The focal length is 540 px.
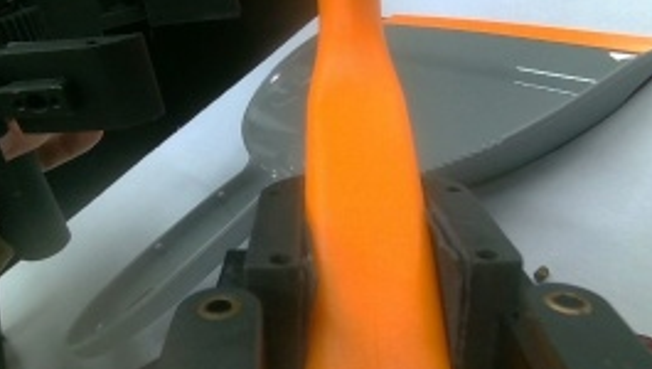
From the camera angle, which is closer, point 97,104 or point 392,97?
point 392,97

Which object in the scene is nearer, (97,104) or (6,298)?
(97,104)

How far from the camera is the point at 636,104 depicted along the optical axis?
0.20 m

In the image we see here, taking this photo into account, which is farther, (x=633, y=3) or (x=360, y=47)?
(x=633, y=3)

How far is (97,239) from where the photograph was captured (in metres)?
0.33

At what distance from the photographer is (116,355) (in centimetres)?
24.0

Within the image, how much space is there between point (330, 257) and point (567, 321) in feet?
0.11

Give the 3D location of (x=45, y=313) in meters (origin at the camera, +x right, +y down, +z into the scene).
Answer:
(-0.157, 0.072, 0.293)

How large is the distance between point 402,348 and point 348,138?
34 mm

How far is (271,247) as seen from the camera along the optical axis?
0.08 m

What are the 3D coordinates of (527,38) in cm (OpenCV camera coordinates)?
(9.6, -7.0, 25.8)

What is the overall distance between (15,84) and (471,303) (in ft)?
0.39

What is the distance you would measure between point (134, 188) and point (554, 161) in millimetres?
259

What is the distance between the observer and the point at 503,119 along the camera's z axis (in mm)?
231

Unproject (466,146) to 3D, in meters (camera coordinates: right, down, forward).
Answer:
(0.060, -0.016, 0.231)

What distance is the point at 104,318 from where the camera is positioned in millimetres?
199

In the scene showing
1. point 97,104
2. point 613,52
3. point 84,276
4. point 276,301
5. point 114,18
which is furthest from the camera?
point 84,276

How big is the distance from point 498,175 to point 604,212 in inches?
1.62

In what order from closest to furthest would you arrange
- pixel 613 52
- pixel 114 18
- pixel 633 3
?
1. pixel 114 18
2. pixel 613 52
3. pixel 633 3

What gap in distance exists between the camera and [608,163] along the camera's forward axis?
0.631 feet

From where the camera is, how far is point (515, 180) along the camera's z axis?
206 millimetres

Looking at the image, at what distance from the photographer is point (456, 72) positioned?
27.0cm
